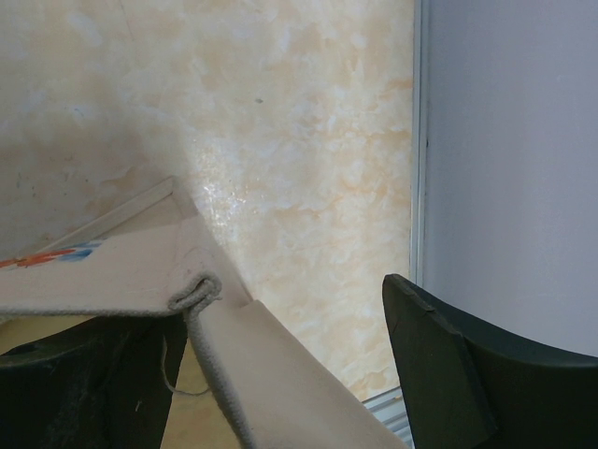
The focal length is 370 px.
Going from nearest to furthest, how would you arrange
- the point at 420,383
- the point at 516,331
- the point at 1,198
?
the point at 420,383
the point at 1,198
the point at 516,331

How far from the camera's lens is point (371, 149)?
0.38m

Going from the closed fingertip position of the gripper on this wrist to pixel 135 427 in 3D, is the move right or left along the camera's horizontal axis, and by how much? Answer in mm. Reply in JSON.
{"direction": "left", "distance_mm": 38}

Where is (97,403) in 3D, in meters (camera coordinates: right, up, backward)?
(-0.042, -0.037, -0.075)

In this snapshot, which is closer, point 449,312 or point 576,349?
point 449,312

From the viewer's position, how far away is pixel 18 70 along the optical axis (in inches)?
9.62

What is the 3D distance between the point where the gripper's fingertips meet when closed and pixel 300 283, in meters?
0.23

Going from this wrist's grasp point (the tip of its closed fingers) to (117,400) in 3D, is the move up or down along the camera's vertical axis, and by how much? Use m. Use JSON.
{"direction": "down", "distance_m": 0.020}

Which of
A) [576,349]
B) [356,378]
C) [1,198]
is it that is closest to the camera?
[1,198]

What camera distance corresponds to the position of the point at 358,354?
0.43 metres

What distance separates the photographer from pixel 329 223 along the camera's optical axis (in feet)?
1.23

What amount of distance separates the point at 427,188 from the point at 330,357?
0.23 meters

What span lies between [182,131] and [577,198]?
0.34 m

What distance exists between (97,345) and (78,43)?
0.852 ft

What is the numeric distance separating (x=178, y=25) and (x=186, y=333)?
9.65 inches

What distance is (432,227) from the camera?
453 mm

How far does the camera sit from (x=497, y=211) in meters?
0.39

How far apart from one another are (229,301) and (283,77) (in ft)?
0.69

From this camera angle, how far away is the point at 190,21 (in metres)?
0.28

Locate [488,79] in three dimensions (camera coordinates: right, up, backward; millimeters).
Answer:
(193, 150, -370)

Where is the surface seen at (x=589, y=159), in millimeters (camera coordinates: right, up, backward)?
(244, 57, -304)

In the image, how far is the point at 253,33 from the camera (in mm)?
302

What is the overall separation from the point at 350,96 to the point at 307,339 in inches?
9.98

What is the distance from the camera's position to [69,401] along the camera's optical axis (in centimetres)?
6.6

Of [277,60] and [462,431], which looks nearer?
[462,431]

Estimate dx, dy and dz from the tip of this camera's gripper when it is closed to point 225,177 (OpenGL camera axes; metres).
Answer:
(-0.060, 0.064, -0.170)

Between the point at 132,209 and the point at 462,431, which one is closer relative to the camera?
the point at 462,431
